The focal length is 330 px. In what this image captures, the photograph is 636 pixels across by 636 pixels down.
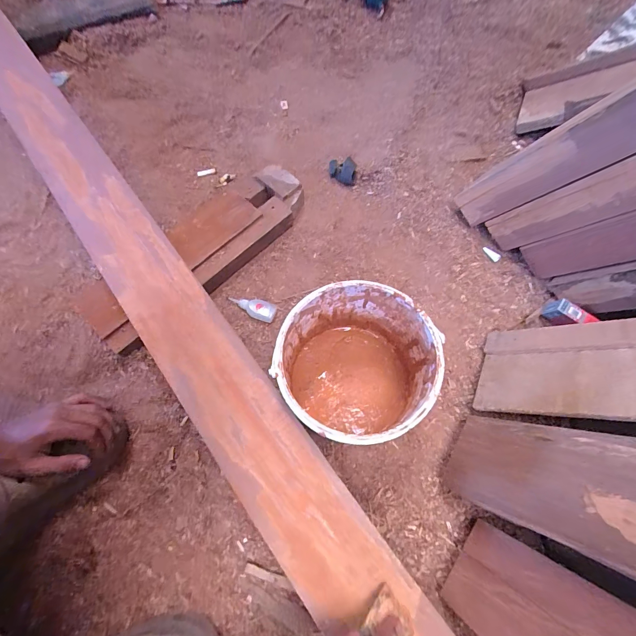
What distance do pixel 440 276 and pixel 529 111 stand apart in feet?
1.53

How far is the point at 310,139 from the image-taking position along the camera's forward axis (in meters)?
0.76

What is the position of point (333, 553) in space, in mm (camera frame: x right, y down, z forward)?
(17, 250, 353)

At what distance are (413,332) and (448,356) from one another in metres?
0.17

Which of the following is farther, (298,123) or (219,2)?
(219,2)

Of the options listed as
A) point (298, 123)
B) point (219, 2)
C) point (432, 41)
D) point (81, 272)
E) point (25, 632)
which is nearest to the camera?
point (25, 632)

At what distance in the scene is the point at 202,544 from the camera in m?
0.45

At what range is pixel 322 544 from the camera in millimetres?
357

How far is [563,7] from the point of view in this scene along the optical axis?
0.93 meters

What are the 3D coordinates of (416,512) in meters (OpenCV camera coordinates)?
(0.137, 0.271, 0.464)

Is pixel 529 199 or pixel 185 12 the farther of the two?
pixel 185 12

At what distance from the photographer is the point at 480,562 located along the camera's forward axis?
39.6cm

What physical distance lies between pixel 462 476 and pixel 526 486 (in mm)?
94

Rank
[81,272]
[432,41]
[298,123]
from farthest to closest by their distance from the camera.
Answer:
[432,41], [298,123], [81,272]

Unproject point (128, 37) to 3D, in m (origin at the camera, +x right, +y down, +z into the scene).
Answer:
(-0.507, -0.752, 0.890)

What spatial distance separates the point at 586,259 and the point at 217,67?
95.0 cm

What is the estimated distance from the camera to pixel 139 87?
2.721ft

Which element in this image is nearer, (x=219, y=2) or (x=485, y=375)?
(x=485, y=375)

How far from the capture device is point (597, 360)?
42.2cm

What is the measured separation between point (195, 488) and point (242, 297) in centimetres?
30.5

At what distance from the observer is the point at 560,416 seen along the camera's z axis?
16.06 inches

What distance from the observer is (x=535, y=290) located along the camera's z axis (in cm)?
58.5

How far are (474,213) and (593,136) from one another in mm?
211
